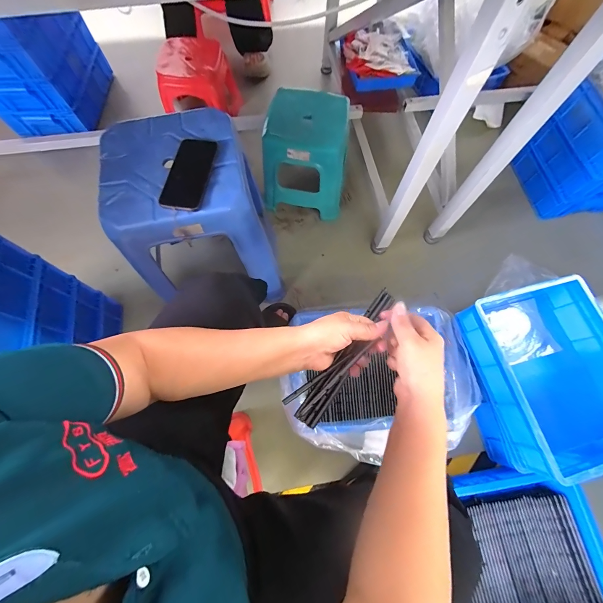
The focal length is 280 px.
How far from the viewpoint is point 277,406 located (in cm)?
81.4

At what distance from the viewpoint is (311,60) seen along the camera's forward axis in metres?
1.255

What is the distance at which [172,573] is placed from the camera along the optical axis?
0.626 ft

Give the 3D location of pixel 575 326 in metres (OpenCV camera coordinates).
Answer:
(0.730, 0.068, 0.737)

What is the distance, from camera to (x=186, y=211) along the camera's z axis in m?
0.507

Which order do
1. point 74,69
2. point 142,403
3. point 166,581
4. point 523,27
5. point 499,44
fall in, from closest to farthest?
point 166,581, point 142,403, point 499,44, point 523,27, point 74,69

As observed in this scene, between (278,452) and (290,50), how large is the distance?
1.594 meters

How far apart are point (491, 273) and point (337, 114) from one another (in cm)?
66.1

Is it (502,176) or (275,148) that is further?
(502,176)

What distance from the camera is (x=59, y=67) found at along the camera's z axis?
0.969 meters

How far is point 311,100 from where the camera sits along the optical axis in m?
0.824

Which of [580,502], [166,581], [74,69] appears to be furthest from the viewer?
[74,69]

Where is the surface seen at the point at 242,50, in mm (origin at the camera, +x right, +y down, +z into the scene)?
(-247, -1041, 1150)

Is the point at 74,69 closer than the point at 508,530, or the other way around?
the point at 508,530

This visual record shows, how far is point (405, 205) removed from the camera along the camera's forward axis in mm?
730

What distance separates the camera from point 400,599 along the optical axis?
0.245 m

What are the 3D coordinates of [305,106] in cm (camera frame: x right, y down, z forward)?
(1.3, -58.0, 82.5)

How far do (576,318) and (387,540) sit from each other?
807 millimetres

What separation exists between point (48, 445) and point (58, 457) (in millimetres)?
11

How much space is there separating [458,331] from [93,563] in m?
0.812

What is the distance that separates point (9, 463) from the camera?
0.531 feet

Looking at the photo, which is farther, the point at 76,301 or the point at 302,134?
the point at 302,134

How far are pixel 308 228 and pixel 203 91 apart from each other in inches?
24.32
